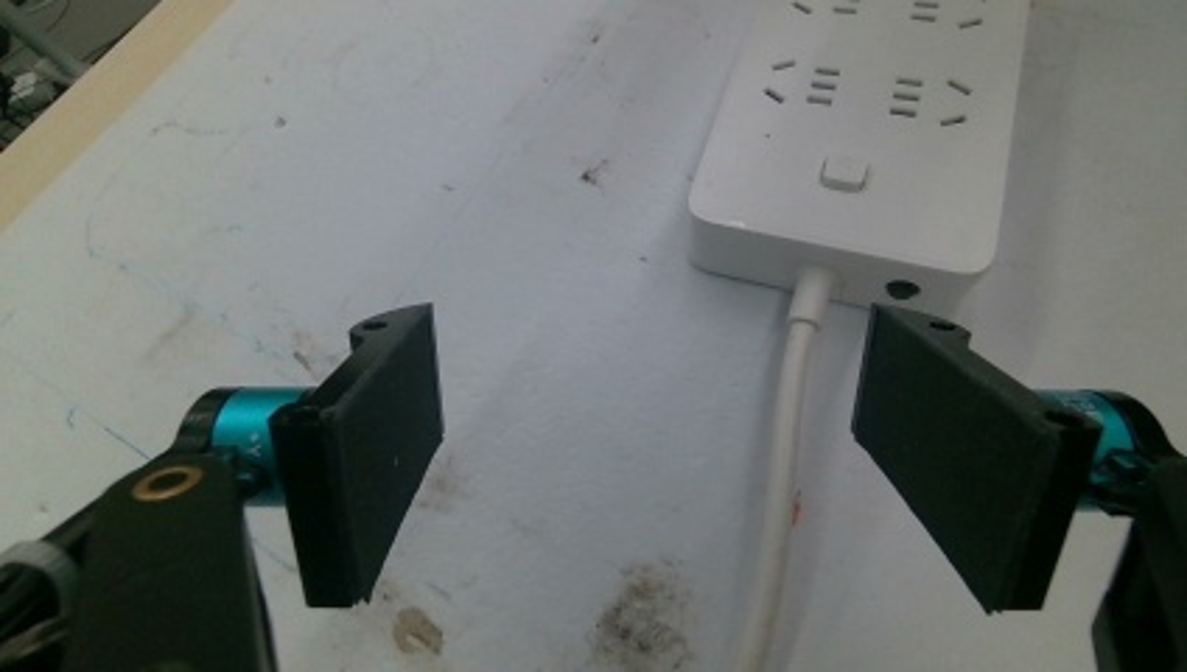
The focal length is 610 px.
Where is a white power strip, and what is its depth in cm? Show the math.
Pixel: (852, 183)
Edges: (717, 122), (1005, 161)
Size in pixels = √((1005 − 717)² + (161 − 122)²) = 291 px
Physical size ≈ 8.5 cm
Distance from the camera = focal length × physical size / size in pixels = 610 × 8.5 / 291 = 17.8 cm
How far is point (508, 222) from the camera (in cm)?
23.3
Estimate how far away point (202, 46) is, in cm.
31.8
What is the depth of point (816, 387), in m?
0.19
